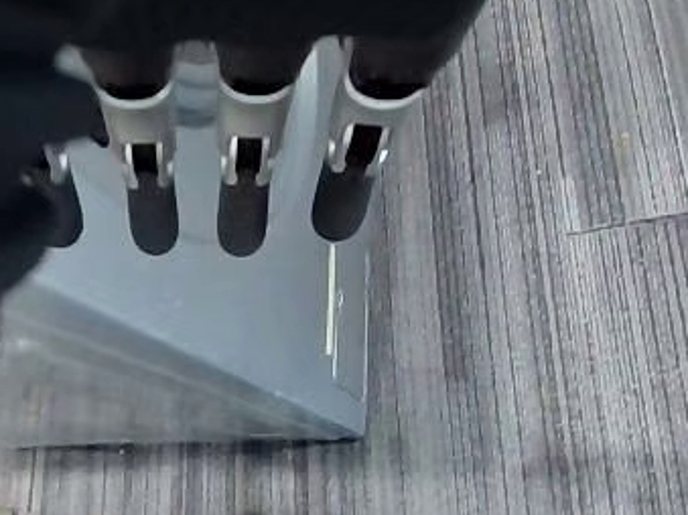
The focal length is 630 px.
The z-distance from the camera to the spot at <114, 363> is 26 centimetres.
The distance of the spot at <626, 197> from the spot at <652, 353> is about 14 centimetres.
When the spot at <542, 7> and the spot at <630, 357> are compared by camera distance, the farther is the spot at <542, 7>.
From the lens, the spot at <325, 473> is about 56 centimetres away.
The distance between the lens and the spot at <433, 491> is 54 centimetres.
